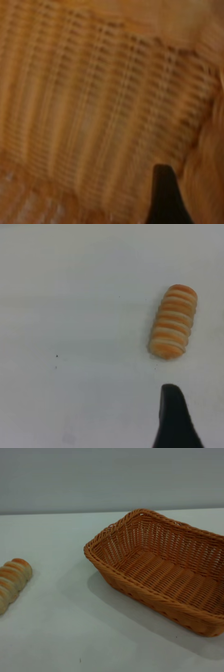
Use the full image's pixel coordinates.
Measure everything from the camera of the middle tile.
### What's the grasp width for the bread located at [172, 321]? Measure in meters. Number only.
0.066

